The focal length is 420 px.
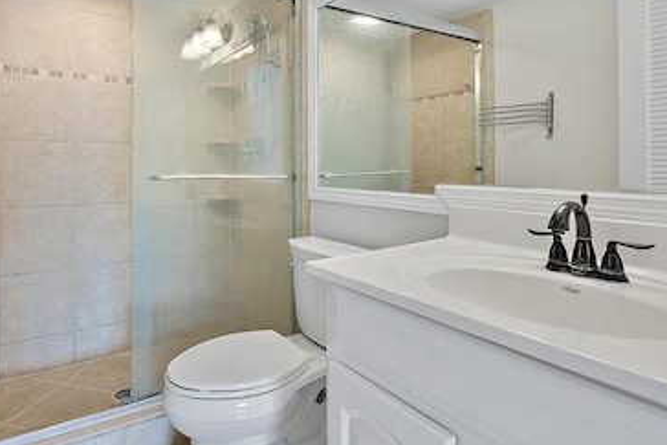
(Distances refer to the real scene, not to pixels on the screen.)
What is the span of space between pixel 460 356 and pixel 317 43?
1.52 meters

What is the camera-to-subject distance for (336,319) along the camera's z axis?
38.6 inches

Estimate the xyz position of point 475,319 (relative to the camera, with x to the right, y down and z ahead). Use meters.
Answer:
(0.20, 0.14, 0.68)

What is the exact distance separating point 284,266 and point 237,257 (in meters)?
0.24

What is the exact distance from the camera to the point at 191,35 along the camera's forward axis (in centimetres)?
166

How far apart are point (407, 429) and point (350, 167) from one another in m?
1.14

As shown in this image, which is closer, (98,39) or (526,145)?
(526,145)

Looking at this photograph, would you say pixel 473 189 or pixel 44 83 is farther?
pixel 44 83

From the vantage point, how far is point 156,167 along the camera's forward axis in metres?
1.63

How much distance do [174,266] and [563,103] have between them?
1.48 m

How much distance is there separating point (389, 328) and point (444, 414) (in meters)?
0.16

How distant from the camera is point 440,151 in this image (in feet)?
4.75

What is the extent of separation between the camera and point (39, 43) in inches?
71.0

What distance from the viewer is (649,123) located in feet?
3.38

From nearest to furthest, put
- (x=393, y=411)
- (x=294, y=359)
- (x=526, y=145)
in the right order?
1. (x=393, y=411)
2. (x=526, y=145)
3. (x=294, y=359)

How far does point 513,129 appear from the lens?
125cm

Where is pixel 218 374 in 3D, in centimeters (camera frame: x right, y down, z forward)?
(-38, 47, 136)

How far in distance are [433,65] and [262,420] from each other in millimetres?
1242

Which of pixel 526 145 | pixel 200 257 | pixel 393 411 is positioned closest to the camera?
pixel 393 411

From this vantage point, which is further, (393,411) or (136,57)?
(136,57)

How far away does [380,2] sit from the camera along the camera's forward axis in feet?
5.17

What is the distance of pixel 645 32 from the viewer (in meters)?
1.02

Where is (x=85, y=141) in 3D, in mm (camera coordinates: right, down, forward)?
(-1295, -421, 1987)
